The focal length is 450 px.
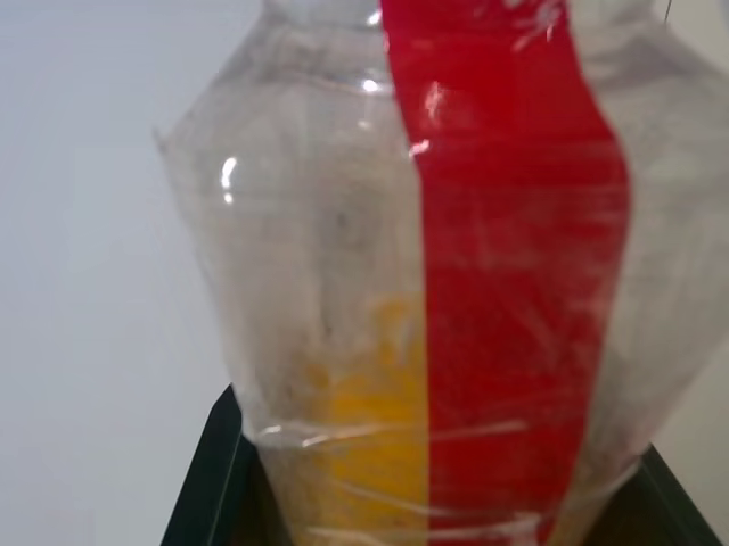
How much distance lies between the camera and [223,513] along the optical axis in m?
0.057

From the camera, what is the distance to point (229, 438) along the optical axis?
2.60 inches

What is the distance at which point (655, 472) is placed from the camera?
0.067 meters

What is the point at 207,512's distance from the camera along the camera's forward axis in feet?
0.188

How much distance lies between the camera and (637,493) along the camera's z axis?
2.61 inches

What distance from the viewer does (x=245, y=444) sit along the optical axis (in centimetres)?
6.6
